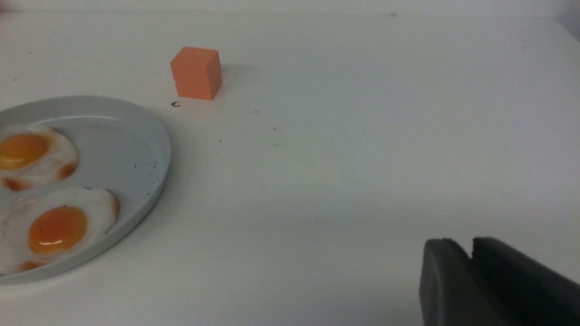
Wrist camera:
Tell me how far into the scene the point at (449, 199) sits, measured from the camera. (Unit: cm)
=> 30.4 cm
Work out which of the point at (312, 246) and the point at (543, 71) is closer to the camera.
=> the point at (312, 246)
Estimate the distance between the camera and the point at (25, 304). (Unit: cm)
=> 24.2 cm
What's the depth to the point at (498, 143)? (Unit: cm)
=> 35.0 cm
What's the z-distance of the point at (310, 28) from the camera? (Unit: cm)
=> 50.5 cm
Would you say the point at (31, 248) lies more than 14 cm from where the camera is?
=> yes
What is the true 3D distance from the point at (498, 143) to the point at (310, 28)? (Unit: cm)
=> 26.6 cm
